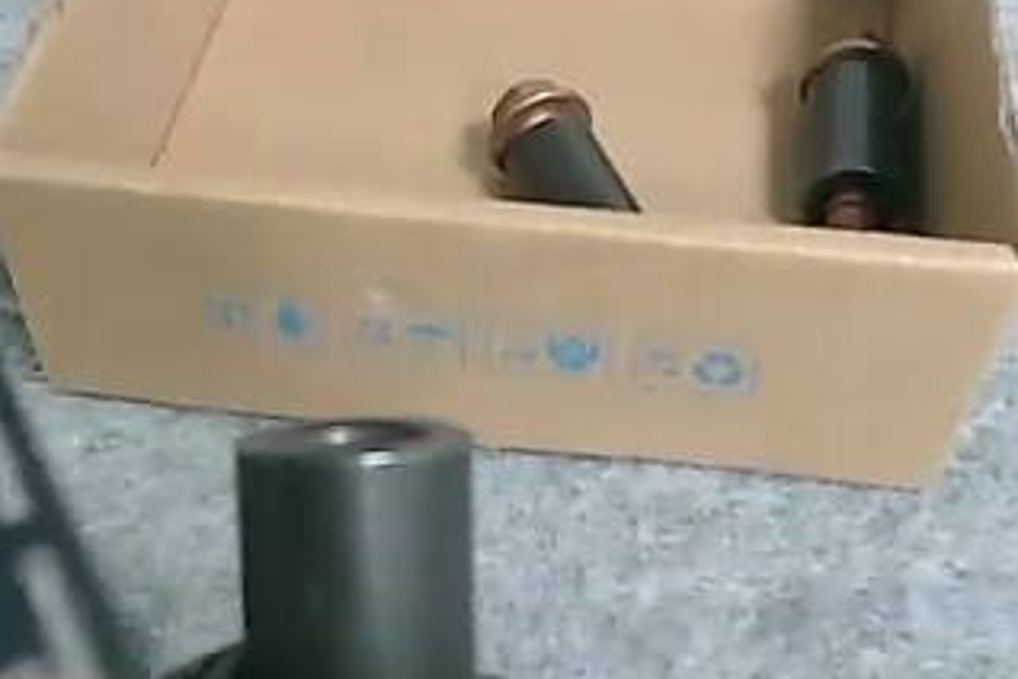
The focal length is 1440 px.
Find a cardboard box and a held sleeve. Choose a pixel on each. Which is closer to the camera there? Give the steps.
Cardboard box: pixel (507, 341), depth ≈ 22.1 cm
Held sleeve: pixel (353, 616), depth ≈ 11.4 cm
Depths: 11.4 < 22.1
Closer to the camera: held sleeve
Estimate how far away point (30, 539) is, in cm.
7.4
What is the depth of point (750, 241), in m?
0.200
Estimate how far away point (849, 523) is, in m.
0.230
